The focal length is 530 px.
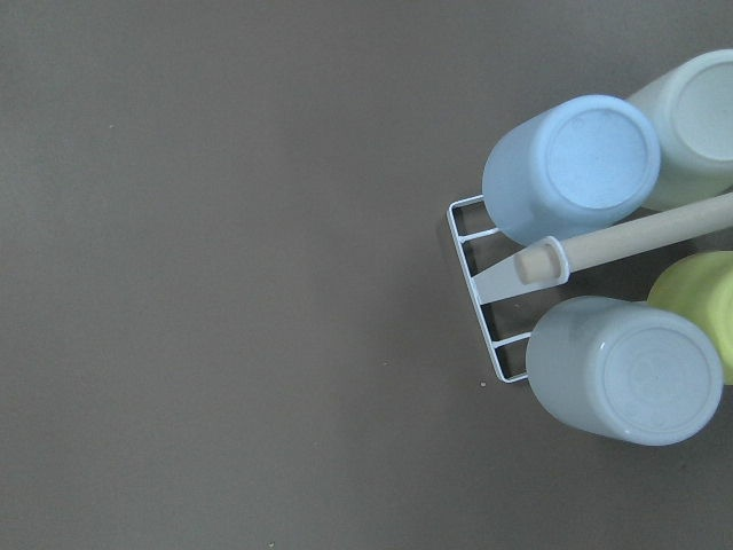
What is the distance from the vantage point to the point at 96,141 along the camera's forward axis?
1.328 feet

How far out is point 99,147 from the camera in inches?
15.92

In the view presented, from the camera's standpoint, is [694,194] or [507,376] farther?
[507,376]

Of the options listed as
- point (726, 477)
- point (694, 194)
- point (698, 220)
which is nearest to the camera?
point (698, 220)

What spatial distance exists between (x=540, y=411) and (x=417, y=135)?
0.220m

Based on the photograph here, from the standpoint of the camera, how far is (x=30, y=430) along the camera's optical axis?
38.2 cm

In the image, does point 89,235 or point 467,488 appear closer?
point 467,488

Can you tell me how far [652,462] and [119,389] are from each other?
0.382 metres

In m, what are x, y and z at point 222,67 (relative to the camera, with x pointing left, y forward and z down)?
(0.111, 0.410, -0.162)

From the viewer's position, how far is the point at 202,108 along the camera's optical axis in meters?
0.406

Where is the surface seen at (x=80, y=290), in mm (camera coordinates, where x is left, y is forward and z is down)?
(211, 392, 10)

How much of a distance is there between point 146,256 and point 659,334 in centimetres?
33.6

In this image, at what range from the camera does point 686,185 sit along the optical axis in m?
0.255

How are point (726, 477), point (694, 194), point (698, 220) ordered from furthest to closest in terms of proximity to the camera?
point (726, 477)
point (694, 194)
point (698, 220)

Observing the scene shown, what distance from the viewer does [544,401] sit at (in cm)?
28.8

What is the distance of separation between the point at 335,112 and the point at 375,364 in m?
0.192

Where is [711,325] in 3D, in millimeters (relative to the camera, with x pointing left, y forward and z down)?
(-154, 237, 22)

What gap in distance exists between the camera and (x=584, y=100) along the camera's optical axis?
0.234 m

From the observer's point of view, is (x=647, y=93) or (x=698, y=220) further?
(x=647, y=93)

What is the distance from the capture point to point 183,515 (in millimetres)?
373

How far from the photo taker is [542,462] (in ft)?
1.221

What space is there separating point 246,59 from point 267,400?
0.259 meters
